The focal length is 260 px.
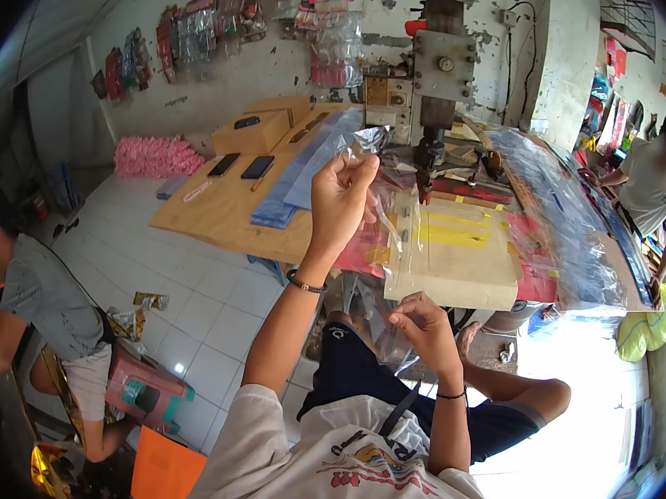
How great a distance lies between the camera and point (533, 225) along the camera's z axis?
1.862ft

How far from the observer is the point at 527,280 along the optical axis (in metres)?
0.46

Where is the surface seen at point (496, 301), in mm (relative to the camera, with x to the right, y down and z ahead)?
(352, 114, 464)

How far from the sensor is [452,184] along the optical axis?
58.5cm

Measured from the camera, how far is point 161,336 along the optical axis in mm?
1282

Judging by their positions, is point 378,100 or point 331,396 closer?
point 331,396

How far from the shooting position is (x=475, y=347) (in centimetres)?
116.4

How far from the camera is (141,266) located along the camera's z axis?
62.63 inches

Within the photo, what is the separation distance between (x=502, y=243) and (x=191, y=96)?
9.141 feet

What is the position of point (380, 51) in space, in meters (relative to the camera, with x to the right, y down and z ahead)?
(0.312, -1.351, 1.332)

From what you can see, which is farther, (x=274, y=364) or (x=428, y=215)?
(x=428, y=215)

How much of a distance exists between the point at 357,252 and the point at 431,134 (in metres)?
0.31

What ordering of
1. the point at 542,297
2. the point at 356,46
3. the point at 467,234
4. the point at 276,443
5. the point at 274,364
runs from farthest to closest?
the point at 356,46, the point at 467,234, the point at 542,297, the point at 274,364, the point at 276,443

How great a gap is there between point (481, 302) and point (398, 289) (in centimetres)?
18.9

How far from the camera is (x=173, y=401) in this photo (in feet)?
2.97

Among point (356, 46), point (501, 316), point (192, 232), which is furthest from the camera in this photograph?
point (356, 46)

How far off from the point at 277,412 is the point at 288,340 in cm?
10.5

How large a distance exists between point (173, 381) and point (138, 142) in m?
3.08

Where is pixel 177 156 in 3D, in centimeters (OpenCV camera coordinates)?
(-179.3, -105.5, 240.6)

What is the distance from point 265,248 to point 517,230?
663 mm

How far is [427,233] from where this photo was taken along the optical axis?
58.3 centimetres

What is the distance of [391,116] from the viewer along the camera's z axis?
2.321 ft

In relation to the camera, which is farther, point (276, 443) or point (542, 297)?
point (542, 297)
